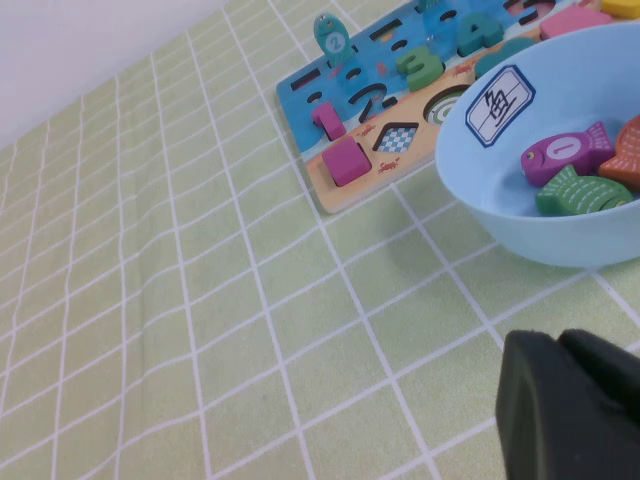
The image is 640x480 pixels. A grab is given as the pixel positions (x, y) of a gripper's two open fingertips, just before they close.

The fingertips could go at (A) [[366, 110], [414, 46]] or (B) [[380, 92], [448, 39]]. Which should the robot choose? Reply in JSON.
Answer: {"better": "B", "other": "slips"}

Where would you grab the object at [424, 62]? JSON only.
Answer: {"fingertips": [[402, 108], [442, 42]]}

